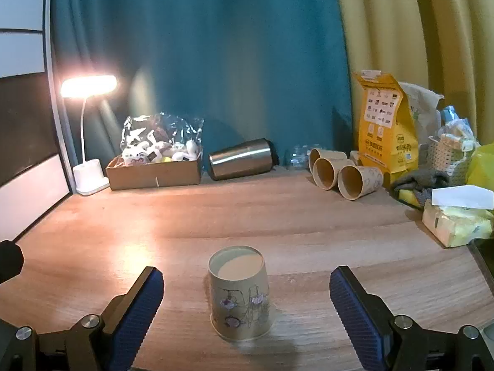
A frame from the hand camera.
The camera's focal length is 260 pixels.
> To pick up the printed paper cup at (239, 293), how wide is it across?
55 millimetres
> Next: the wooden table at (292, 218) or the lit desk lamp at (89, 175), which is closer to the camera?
The wooden table
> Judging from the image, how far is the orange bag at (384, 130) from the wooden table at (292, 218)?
284 millimetres
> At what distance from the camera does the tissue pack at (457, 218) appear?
302 millimetres
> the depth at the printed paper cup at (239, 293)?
217 millimetres
